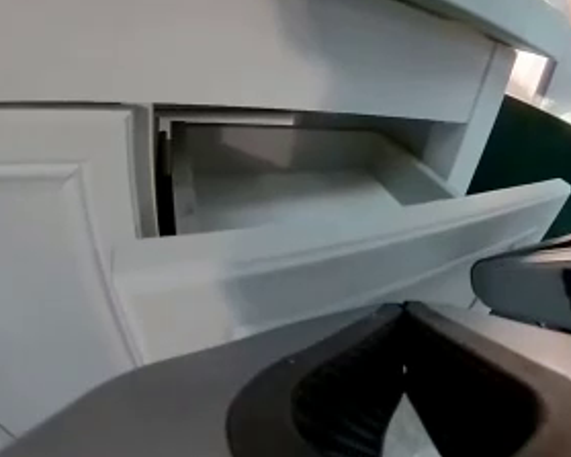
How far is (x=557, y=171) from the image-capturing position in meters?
0.33

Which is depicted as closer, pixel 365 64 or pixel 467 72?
pixel 365 64

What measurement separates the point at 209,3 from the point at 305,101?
0.275 feet

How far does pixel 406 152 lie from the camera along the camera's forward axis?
33.9 cm

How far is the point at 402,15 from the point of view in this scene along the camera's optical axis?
173mm

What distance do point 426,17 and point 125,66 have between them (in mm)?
204

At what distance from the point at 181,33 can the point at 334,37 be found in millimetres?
93

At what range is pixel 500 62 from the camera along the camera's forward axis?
0.22m

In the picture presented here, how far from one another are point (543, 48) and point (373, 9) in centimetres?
18.4

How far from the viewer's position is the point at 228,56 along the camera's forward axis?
165mm

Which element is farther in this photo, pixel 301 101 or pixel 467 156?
pixel 467 156

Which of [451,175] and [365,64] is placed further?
[451,175]

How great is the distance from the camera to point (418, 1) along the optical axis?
0.517 feet

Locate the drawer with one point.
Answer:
(342, 240)

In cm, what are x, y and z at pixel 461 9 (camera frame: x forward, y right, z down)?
(14.7, 10.8, -14.6)

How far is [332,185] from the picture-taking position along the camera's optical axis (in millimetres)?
369

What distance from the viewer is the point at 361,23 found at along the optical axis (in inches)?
6.74

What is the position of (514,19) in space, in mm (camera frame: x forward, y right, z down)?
(157, 169, -163)
